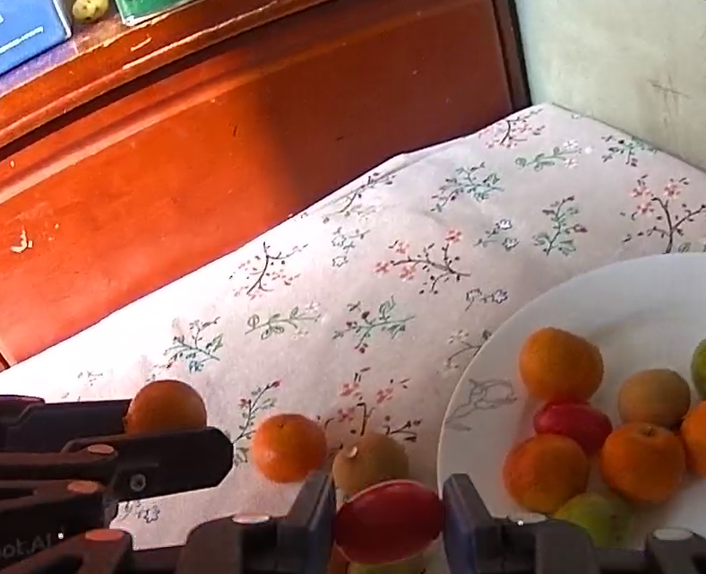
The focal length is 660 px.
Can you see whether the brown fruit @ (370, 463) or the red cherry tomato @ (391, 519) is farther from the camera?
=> the brown fruit
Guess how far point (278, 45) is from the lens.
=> 41.1 cm
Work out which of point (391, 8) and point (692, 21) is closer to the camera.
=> point (692, 21)
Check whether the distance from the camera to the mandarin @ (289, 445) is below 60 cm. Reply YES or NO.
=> YES
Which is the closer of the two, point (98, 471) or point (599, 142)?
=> point (98, 471)
